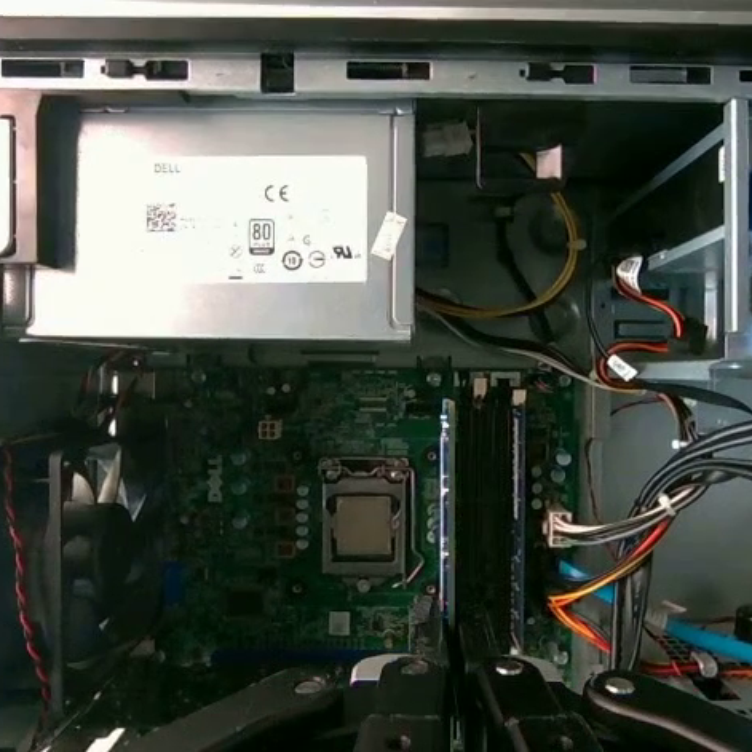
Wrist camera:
how long the power supply box at pixel column 240, row 221 in real life
Roughly is fine.
Answer:
114mm
Quick check: width of the power supply box at pixel column 240, row 221? Roughly is fine.
Answer:
78mm
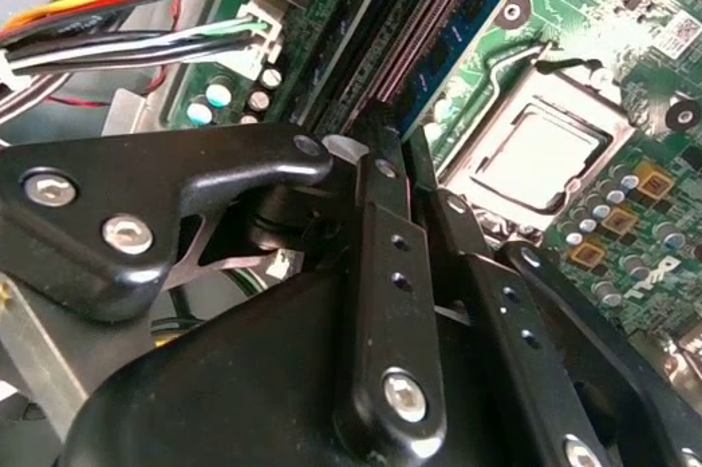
Quick check: width of the processor socket at pixel column 529, row 157? Roughly is fine.
Answer:
54mm
